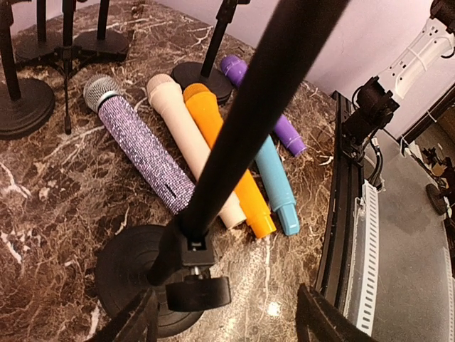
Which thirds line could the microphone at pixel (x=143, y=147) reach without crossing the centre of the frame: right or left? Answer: left
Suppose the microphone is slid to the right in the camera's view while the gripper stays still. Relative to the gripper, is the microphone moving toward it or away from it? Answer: toward it
